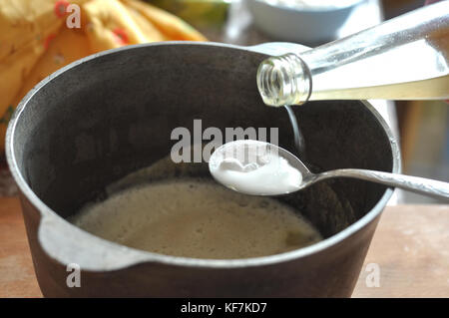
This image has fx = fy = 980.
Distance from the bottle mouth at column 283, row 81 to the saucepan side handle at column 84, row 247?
156 mm.
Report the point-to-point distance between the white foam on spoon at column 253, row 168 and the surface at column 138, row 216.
85 mm.
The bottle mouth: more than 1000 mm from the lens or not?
No.
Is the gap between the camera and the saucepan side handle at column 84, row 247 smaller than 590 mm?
Yes.
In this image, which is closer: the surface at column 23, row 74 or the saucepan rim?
The saucepan rim.
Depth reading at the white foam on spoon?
555 mm.
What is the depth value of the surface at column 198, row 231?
581 mm.
